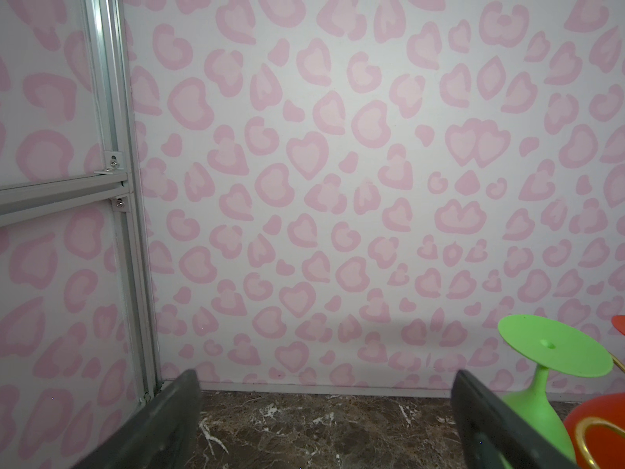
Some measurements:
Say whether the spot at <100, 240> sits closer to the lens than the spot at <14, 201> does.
no
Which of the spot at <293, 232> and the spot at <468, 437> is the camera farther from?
the spot at <293, 232>
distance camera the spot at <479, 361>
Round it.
59 cm
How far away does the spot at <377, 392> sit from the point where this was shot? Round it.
56 cm
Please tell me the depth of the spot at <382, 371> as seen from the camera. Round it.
59 cm
